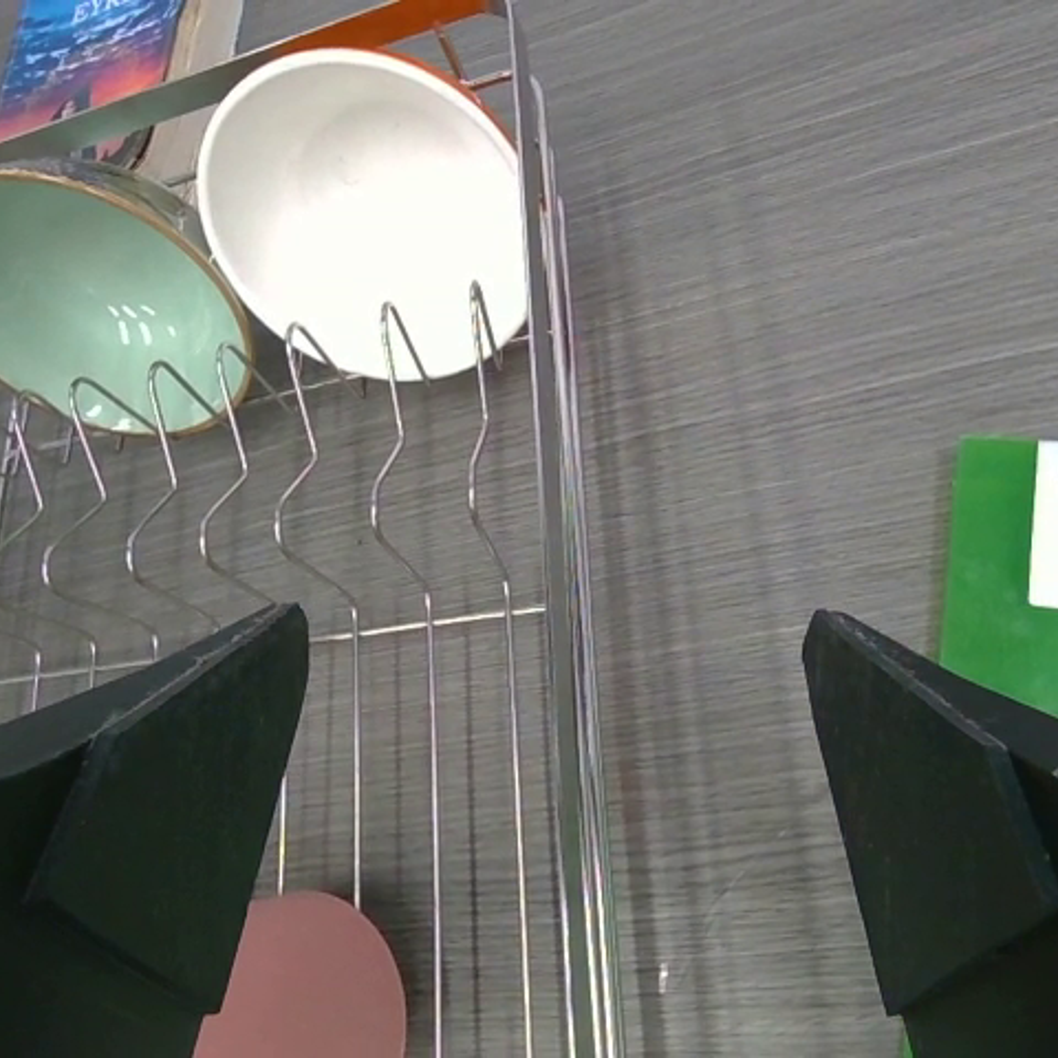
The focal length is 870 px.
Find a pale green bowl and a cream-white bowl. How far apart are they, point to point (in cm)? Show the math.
Pale green bowl: at (62, 270), depth ~ 32.4 cm
Cream-white bowl: at (355, 177), depth ~ 28.6 cm
Difference in the image plane ~ 12.2 cm
Depth difference = 32.4 - 28.6 = 3.8 cm
Straight-line distance = sqrt(difference in the image plane**2 + depth difference**2) = sqrt(12.2**2 + 3.8**2) = 12.8 cm
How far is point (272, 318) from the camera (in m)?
0.308
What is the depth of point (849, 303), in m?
0.322
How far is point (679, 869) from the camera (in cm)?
28.2
